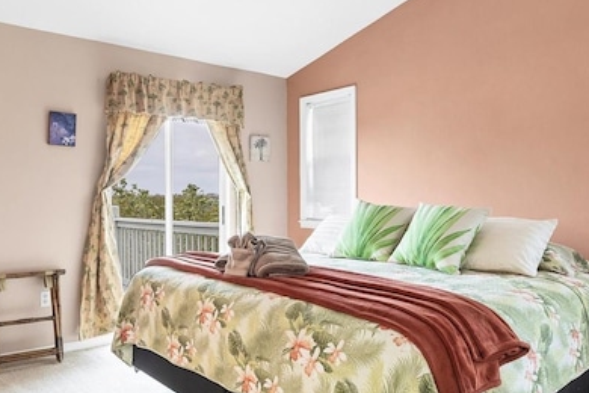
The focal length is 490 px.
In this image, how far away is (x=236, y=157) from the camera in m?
4.60

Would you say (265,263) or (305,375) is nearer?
(305,375)

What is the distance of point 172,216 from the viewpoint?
4.32 metres

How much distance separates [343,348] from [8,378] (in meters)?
2.45

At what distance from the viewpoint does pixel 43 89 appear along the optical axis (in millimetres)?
3405

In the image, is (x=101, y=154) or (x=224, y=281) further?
(x=101, y=154)

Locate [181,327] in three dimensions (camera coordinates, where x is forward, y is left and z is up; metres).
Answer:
(2.44, 0.57, -0.66)

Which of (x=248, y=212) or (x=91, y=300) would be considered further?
(x=248, y=212)

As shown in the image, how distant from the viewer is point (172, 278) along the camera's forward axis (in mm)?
2634

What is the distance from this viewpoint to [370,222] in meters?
3.49

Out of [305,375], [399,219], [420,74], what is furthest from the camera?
[420,74]

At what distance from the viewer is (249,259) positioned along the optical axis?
2.47m

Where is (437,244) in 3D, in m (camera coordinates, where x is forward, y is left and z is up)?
(3.06, -0.82, -0.28)

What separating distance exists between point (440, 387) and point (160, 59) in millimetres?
3423

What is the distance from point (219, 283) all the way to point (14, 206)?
74.1 inches

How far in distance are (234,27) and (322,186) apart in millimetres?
1746

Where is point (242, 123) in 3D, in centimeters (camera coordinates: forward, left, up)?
(461, 50, 69)

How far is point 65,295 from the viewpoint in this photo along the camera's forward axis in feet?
11.7

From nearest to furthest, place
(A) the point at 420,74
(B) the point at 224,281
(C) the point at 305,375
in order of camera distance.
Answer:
(C) the point at 305,375, (B) the point at 224,281, (A) the point at 420,74

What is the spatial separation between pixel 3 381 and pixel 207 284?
1674mm

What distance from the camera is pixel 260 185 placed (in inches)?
192

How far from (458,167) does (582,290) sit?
1.41 m

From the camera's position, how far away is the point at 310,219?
4.95 m
